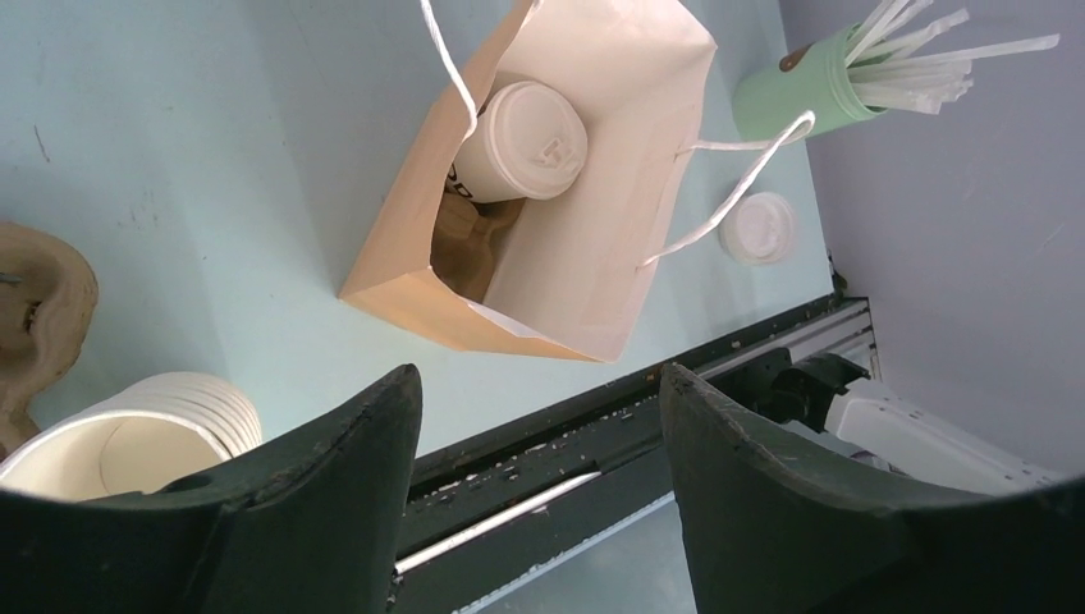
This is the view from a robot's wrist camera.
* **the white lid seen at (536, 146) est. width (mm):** 86
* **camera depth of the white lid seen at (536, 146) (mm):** 420
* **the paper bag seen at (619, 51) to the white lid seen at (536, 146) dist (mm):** 91
